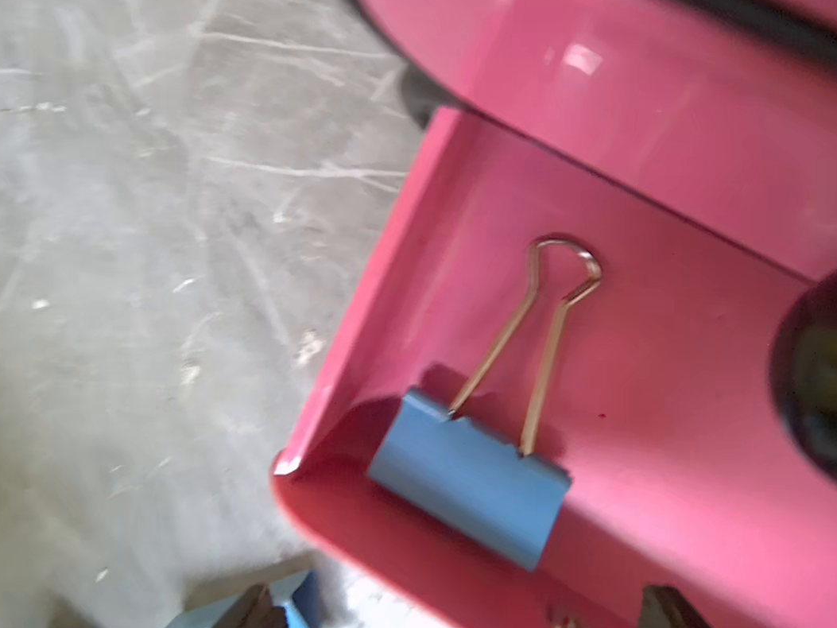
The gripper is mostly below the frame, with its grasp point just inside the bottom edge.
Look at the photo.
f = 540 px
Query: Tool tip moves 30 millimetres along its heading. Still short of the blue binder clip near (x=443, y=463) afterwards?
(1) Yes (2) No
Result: (1) Yes
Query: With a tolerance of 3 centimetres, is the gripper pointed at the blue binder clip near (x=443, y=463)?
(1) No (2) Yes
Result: (2) Yes
